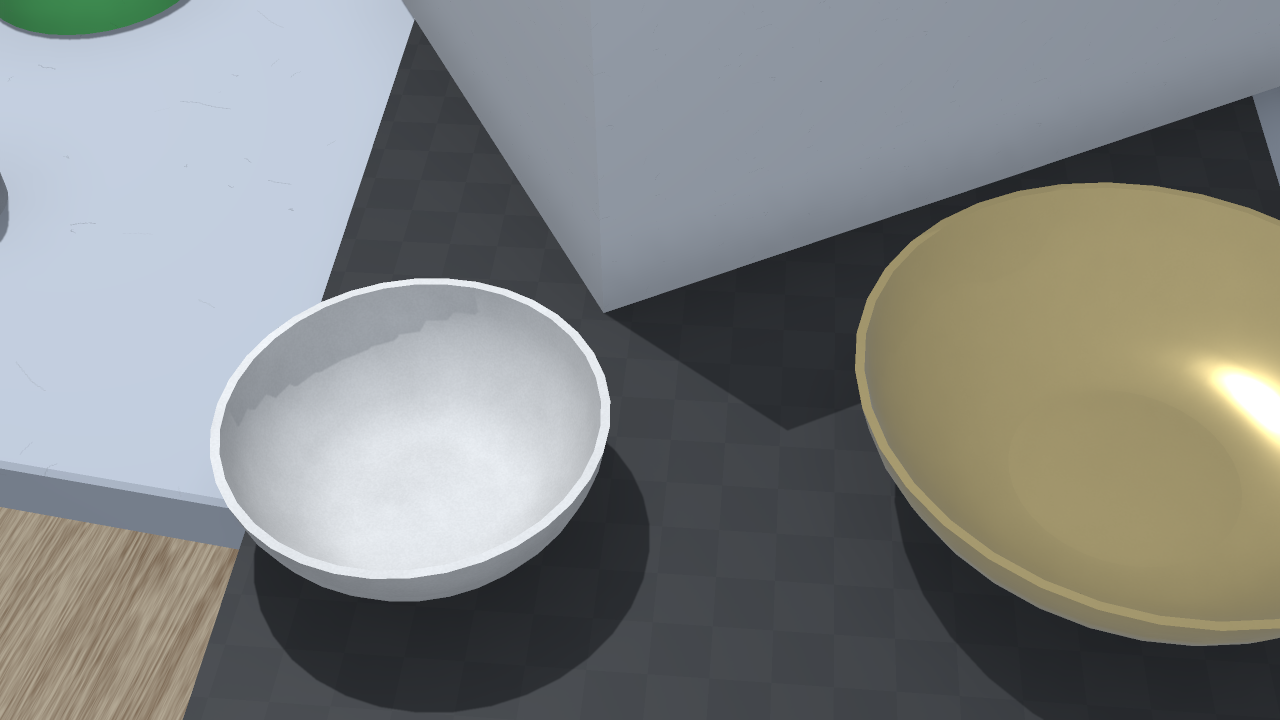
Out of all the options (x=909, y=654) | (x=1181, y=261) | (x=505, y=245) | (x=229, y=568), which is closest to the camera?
(x=909, y=654)

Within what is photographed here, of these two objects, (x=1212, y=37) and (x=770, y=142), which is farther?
(x=1212, y=37)

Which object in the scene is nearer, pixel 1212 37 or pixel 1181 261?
pixel 1181 261

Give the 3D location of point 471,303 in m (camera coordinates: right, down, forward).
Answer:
(-0.058, -0.020, 0.531)

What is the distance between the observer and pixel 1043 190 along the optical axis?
1.799ft

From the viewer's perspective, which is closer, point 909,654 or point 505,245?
point 909,654

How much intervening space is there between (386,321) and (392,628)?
0.110m

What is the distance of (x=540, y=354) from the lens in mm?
526

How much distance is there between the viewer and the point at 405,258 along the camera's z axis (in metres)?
0.606

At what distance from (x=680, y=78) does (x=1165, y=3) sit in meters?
0.215

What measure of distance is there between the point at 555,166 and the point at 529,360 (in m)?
0.089

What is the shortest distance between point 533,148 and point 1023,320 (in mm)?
198

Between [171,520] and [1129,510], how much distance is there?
328mm

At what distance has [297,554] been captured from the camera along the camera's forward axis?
17.73 inches

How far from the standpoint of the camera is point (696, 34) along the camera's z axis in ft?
1.677

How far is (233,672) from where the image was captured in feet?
1.563

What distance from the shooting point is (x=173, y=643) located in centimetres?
132.0

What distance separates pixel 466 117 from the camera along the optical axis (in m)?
0.667

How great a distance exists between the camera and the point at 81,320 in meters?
0.587

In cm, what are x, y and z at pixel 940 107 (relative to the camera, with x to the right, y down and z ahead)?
(11.5, -9.7, 58.8)

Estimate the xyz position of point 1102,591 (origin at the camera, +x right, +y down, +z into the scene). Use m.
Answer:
(0.146, 0.073, 0.486)

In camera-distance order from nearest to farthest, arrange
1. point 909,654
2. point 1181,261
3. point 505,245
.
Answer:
point 909,654
point 1181,261
point 505,245

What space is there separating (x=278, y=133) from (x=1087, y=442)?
1.186 feet
